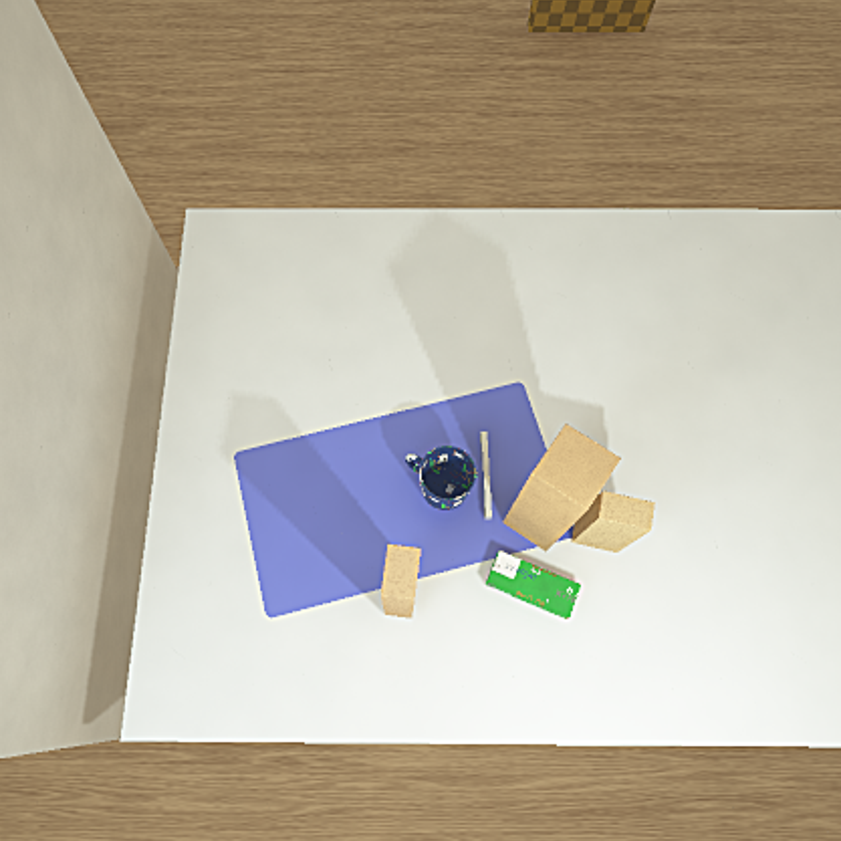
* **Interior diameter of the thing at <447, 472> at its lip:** 3.0 inches
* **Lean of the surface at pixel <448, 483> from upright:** 90°
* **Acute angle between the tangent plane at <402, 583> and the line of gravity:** 90°
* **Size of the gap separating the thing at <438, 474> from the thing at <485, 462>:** 0.8 inches
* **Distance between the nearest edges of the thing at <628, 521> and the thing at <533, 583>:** 2.3 inches
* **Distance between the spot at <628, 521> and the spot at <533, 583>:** 6.7 inches
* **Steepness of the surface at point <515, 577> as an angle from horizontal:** 0°
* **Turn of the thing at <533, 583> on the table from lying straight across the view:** 23°
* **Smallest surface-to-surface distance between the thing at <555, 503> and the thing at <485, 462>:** 0.7 inches
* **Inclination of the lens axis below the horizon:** 68°
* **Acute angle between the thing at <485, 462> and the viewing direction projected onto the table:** 5°
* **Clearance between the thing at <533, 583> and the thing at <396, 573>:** 3.9 inches
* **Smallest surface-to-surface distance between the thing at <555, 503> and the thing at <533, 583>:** 1.2 inches
